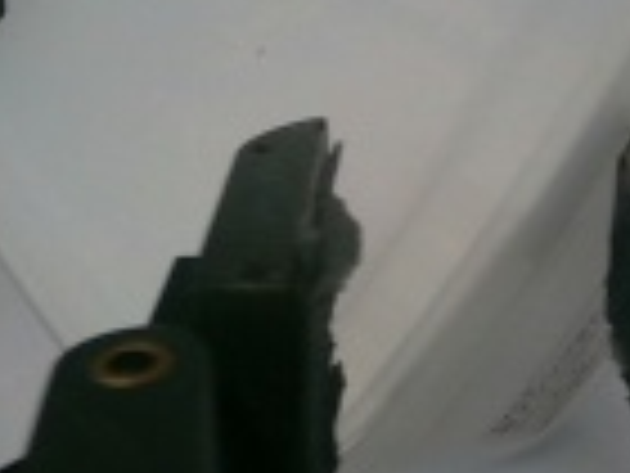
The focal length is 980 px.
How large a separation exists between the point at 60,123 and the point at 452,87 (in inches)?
3.06

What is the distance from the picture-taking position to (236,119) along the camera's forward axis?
5.05 inches

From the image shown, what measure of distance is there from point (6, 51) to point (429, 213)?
0.098 meters

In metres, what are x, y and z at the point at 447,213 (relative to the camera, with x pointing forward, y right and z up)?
(0.097, 0.013, 0.002)

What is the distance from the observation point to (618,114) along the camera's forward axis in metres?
0.090

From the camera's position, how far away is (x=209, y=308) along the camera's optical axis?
0.070m

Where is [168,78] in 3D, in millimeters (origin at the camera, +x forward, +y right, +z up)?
(141, -21, 23)

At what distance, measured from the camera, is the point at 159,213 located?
0.436 feet

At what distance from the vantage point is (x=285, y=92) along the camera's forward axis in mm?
122

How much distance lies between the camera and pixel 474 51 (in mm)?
99

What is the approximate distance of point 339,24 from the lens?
0.381 feet

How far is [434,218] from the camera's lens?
98 mm

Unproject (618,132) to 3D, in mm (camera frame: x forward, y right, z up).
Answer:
(91, 29, 10)

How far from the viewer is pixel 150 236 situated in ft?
0.434
